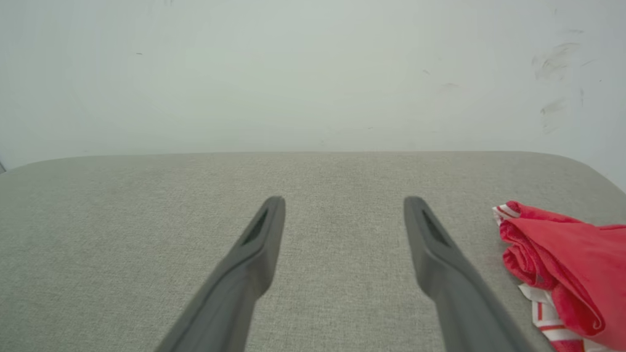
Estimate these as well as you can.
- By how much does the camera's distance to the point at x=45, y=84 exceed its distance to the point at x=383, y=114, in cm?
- About 12.7 centimetres.
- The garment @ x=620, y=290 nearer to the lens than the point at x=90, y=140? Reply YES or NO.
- YES.
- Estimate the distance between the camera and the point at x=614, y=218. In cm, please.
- About 30.8 centimetres.
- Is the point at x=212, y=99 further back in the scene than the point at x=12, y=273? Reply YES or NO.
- YES.
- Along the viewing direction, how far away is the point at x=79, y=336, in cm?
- About 26.0 centimetres.
